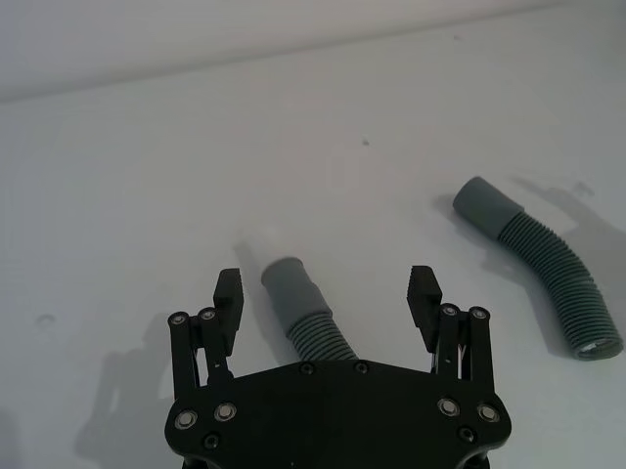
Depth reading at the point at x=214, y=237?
9.2 inches
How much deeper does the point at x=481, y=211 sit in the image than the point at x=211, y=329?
4.9 inches
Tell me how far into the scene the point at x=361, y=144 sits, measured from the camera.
12.3 inches
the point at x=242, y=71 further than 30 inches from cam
no
